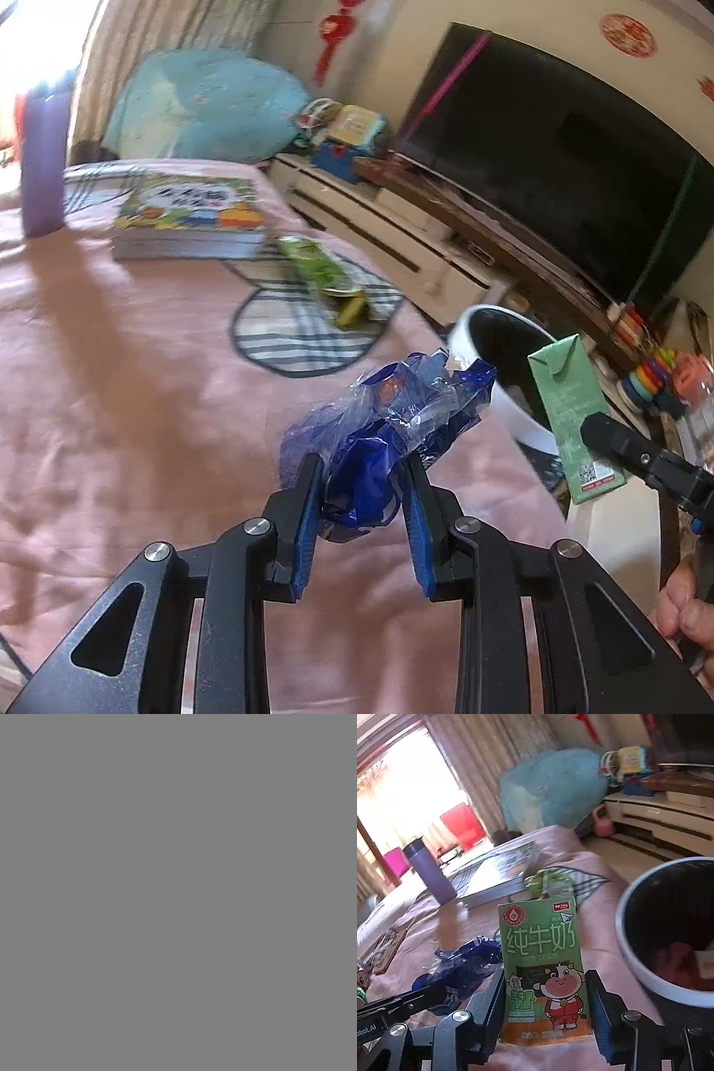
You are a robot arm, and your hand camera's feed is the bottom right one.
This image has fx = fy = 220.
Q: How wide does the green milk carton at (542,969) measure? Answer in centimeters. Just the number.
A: 4.0
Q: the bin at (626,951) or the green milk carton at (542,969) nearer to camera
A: green milk carton
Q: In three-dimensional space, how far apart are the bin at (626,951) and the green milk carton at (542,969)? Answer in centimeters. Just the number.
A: 10.5
